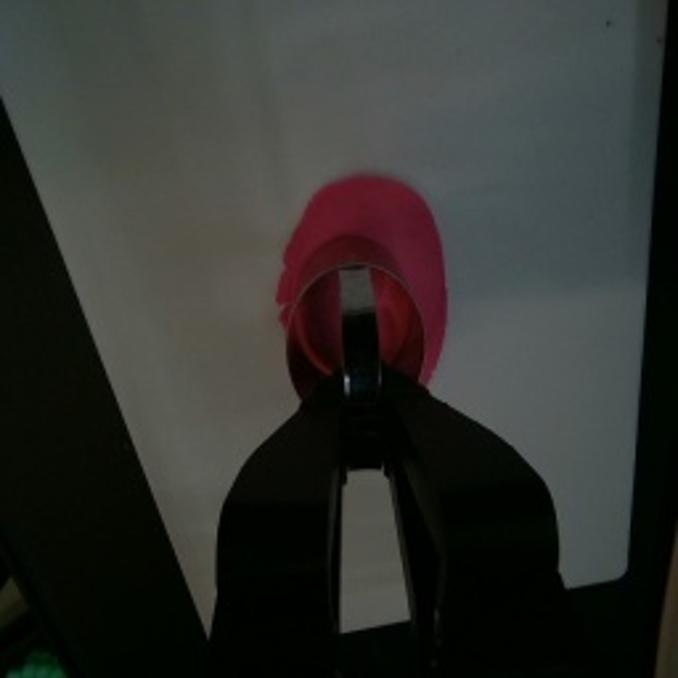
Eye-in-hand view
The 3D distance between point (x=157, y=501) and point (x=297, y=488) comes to 21.6 centimetres.
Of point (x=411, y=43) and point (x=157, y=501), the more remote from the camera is point (x=157, y=501).
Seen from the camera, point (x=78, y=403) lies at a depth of 23.6 centimetres.
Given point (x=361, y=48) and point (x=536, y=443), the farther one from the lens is point (x=536, y=443).
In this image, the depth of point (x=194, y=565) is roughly 27.3 centimetres.
